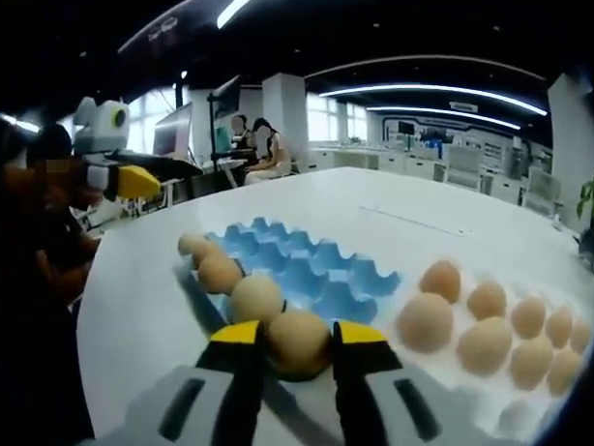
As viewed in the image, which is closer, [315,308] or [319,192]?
[315,308]

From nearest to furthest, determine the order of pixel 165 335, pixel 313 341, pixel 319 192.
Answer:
pixel 313 341, pixel 165 335, pixel 319 192

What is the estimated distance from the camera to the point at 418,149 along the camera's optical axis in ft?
7.065

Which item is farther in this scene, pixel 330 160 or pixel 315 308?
pixel 330 160

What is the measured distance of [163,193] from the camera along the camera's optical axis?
5.623 ft

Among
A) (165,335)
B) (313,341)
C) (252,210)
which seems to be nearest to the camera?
(313,341)

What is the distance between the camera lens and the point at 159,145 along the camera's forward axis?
0.702 meters

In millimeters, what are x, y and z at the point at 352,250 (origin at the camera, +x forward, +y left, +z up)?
(273, -77, -37)

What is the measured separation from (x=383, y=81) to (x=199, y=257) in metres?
5.358

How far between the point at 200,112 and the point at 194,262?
15.136 feet

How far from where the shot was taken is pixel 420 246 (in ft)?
0.876

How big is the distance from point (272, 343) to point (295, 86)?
15.641 ft

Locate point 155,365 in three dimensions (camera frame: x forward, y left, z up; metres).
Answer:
(0.105, 0.117, -0.116)

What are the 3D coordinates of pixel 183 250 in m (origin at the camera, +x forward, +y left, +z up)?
(0.217, 0.138, -0.032)

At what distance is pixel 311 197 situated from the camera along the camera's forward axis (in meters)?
0.536

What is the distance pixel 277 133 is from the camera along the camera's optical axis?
2.112 metres

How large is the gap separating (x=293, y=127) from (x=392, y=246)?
430.2 cm

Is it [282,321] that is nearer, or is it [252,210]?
[282,321]

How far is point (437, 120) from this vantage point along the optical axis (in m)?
4.662

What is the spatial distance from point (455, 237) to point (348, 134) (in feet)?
20.955

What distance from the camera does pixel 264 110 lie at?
4063mm

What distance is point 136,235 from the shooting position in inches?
14.01

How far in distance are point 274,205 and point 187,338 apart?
0.378m
